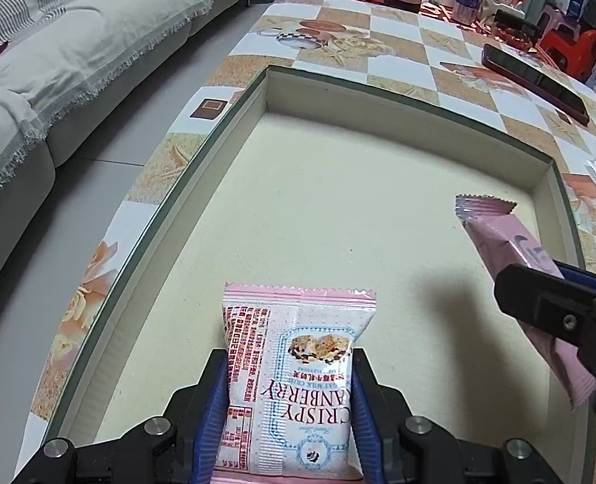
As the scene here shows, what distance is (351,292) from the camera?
126 millimetres

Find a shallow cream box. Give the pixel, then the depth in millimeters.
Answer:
(261, 106), 218 millimeters

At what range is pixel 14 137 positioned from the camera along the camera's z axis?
518mm

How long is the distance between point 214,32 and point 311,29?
147.6 cm

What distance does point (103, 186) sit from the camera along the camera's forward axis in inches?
34.42

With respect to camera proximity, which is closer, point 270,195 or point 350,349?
point 350,349

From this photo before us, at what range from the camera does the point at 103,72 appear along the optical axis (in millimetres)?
730

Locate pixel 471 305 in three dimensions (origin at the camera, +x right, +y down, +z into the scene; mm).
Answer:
(87, 30, 157)

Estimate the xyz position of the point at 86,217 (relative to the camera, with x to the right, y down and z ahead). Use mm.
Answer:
(-560, -75, 808)

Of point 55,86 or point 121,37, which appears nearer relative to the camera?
point 55,86

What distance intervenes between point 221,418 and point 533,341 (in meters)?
0.110

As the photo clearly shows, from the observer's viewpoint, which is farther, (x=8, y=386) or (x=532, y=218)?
(x=8, y=386)

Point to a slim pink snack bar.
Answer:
(505, 242)

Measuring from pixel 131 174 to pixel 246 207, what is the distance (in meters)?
0.872

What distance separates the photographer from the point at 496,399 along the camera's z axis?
0.130 meters

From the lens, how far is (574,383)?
8.2 cm

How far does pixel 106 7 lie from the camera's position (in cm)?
71.3

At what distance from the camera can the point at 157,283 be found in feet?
0.480

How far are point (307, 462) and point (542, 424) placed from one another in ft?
0.418
